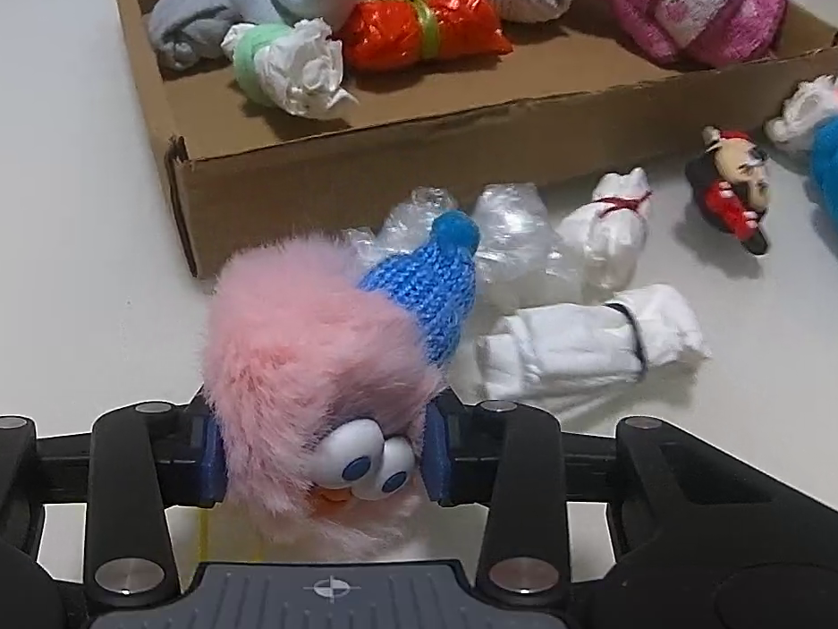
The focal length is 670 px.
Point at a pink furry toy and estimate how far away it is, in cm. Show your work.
Location: (325, 357)
Endpoints: (209, 332), (433, 395)
Size in pixels = sqrt((433 - 209)^2 + (395 - 332)^2) = 233 px
Real size ≈ 4.4 cm
Depth = focal length * real size / size in pixels = 670 * 4.4 / 233 = 12.7 cm
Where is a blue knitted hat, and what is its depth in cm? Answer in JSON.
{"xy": [434, 280], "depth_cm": 13.9}
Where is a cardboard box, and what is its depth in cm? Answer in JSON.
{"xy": [573, 102], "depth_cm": 20.1}
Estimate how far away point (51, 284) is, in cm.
20.6
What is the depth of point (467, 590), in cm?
6.2
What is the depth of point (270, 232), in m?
0.199
